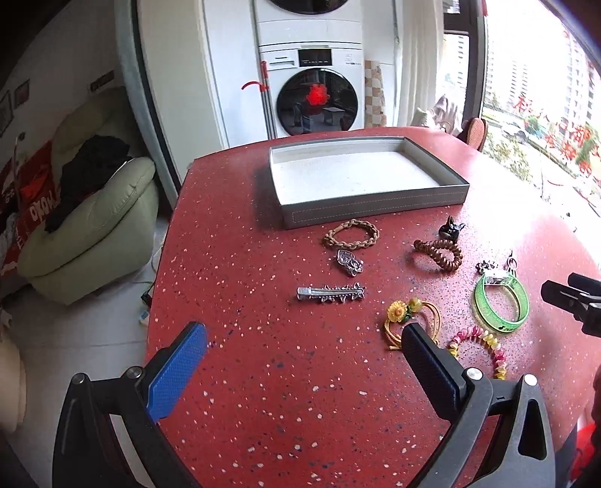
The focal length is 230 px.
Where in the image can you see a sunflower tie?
[408,315]

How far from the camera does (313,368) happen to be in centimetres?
17.0

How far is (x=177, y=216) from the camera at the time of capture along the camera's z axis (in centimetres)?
33.8

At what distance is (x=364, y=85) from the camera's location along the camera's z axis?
1.10 metres

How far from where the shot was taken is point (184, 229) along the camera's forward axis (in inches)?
12.32

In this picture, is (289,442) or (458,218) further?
(458,218)

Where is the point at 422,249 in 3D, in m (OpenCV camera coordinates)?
(0.126, -0.008, 0.221)

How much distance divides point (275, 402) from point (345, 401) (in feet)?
0.18

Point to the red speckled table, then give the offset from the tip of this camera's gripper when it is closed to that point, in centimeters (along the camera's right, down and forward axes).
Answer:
(282,375), offset (-1.6, 6.1, 3.7)

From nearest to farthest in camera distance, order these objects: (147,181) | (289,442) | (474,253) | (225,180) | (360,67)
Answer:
(289,442)
(474,253)
(225,180)
(147,181)
(360,67)

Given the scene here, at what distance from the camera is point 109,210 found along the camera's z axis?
642 mm

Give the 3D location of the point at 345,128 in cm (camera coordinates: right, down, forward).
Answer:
(26.9, -81.1, 128.5)

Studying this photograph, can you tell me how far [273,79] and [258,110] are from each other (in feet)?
0.70

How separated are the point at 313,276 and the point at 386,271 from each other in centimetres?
7.6

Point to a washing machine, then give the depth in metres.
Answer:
(312, 90), 1.071 metres

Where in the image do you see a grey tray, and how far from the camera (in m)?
(376, 208), 0.282 m

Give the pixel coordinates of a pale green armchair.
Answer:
(90, 225)

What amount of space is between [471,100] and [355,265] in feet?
4.47

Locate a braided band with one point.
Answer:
(351, 234)

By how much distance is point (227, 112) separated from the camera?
1.09m

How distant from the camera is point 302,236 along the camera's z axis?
0.27 m

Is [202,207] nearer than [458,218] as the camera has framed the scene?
No

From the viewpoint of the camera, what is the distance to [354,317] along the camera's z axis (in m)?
0.20
